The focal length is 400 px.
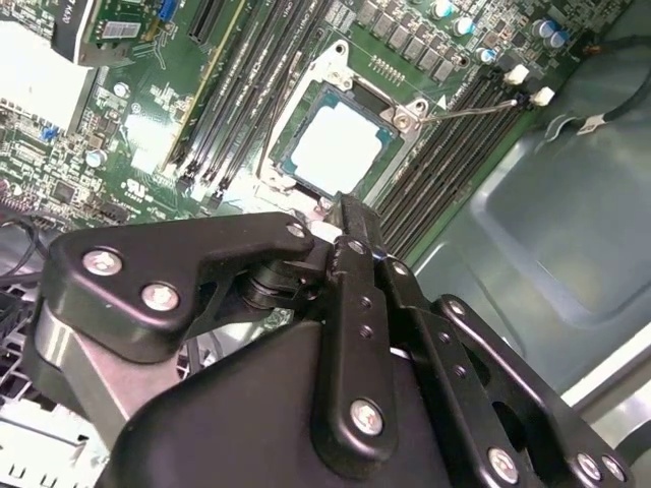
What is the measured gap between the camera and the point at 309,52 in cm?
22.0

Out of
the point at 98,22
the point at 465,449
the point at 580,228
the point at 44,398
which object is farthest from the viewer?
the point at 44,398

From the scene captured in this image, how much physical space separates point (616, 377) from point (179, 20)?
25.1cm

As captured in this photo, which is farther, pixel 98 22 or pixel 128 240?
pixel 98 22

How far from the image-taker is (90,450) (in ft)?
0.794

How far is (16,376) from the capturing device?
241mm

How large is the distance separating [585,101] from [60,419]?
1.134ft

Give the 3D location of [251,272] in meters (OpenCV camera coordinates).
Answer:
(-0.019, 0.008, 0.107)

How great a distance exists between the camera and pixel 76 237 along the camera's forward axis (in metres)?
0.070

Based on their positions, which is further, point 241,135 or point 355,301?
point 241,135

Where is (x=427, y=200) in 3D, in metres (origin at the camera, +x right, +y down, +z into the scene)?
(0.067, -0.027, 0.261)

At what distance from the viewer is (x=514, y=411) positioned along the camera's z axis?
0.325ft

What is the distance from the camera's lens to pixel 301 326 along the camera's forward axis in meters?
0.084

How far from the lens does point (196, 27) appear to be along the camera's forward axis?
0.675ft

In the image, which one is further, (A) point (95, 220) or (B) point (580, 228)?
(A) point (95, 220)

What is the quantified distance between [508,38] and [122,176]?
240 mm

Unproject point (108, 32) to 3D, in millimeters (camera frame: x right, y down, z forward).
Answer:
(-88, -86, 162)

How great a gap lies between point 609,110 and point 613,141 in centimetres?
2.0

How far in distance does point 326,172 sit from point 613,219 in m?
0.147

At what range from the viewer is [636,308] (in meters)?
0.131

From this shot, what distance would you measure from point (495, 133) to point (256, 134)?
0.473 ft

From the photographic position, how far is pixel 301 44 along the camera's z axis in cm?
21.8

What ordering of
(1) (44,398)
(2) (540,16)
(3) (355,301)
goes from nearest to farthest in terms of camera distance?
(3) (355,301) → (2) (540,16) → (1) (44,398)
